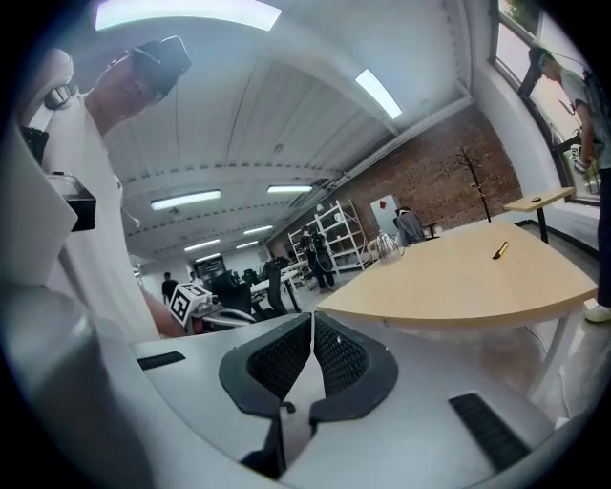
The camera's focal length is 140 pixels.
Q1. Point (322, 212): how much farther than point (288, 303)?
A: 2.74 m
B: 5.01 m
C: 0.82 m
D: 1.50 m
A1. D

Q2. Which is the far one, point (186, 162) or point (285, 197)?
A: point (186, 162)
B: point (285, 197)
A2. B

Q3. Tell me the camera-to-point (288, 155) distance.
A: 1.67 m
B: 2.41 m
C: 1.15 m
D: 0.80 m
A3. B

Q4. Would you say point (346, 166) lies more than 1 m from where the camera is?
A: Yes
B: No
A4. A

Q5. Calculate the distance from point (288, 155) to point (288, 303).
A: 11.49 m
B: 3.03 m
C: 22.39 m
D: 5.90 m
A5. B

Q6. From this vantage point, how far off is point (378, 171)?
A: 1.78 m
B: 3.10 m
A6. B

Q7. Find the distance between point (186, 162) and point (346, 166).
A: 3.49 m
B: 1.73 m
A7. A

